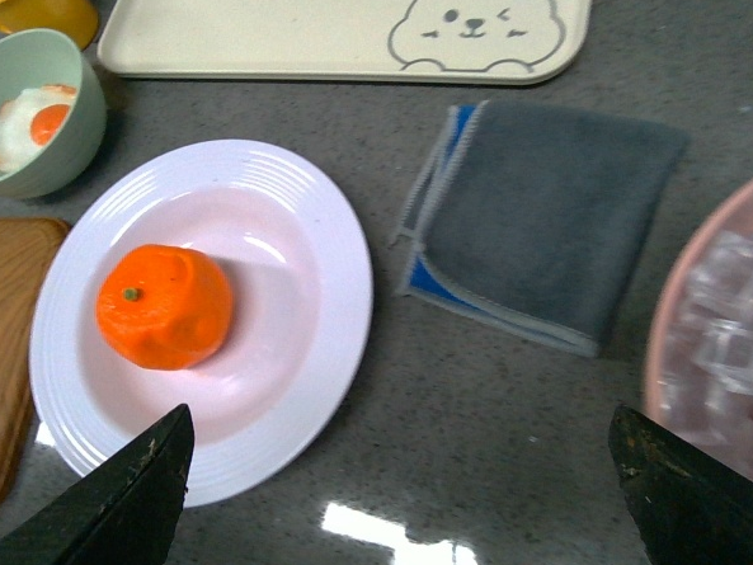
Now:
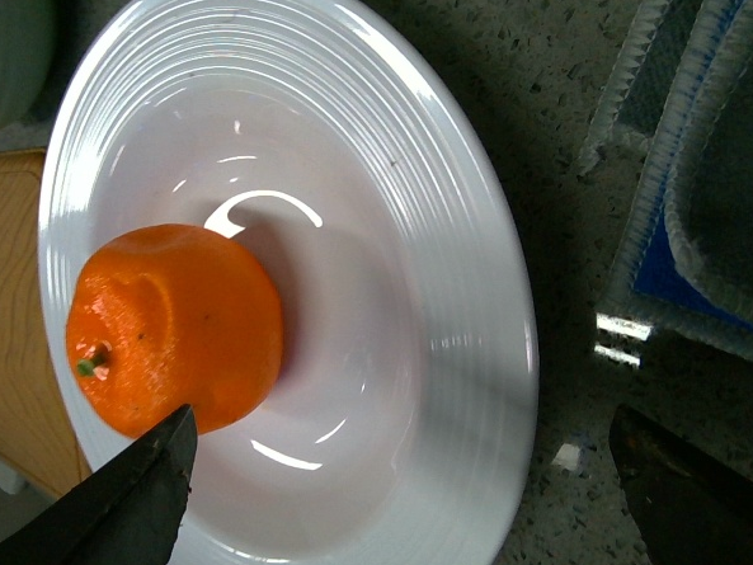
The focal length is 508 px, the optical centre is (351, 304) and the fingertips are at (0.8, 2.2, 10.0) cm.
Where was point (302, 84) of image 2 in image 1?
[276, 192]
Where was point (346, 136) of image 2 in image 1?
[293, 213]
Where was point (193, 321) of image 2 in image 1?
[200, 282]
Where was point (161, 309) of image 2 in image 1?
[187, 270]
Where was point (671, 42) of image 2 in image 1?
[421, 197]
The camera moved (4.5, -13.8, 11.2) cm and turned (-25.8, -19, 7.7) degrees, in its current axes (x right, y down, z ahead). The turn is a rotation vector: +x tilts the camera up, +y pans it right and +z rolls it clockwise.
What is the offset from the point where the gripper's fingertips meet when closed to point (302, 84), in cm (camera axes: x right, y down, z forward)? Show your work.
In image 1: (276, 192)
Lens distortion: small
Without the rotation = (276, 192) rotated by (25.8, 19, -7.7) degrees = (415, -95)
Shift in y = -95 - 84 = -179 px
Pixels from centre = -95 - 304 = -399 px
Depth = (focal length × move down - pixels from centre × move ahead) / shift = (508 × (-13.8) - (-399) × 11.2) / (-179) = (-7010.4 - (-4468.8)) / (-179) = -2541.6 / (-179) = 14.2 cm
Right of the camera = (x - centre x) × depth / focal length = (302 - 351) × 14.2 / 508 = -1.4 cm
Down from the camera = (y - centre y) × depth / focal length = (84 - 304) × 14.2 / 508 = -6.1 cm
From the fingertips = (right, down, depth) - fingertips = (-1.4, -6.1, 14.2) - (0.8, 2.2, 10.0) = (-2.2, -8.3, 4.2) cm
Would closing now pinch that exact spot? no
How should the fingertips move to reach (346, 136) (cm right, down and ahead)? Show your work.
In image 1: (293, 213)
Lens distortion: small
Without the rotation = (293, 213) rotated by (25.8, 19, -7.7) degrees = (439, -71)
Shift in y = -71 - 136 = -207 px
Pixels from centre = -71 - 304 = -375 px
Depth = (focal length × move down - pixels from centre × move ahead) / shift = (508 × (-13.8) - (-375) × 11.2) / (-207) = (-7010.4 - (-4200)) / (-207) = -2810.4 / (-207) = 13.6 cm
Right of the camera = (x - centre x) × depth / focal length = (346 - 351) × 13.6 / 508 = -0.1 cm
Down from the camera = (y - centre y) × depth / focal length = (136 - 304) × 13.6 / 508 = -4.5 cm
From the fingertips = (right, down, depth) - fingertips = (-0.1, -4.5, 13.6) - (0.8, 2.2, 10.0) = (-0.9, -6.7, 3.6) cm
Would closing now pinch that exact spot? no
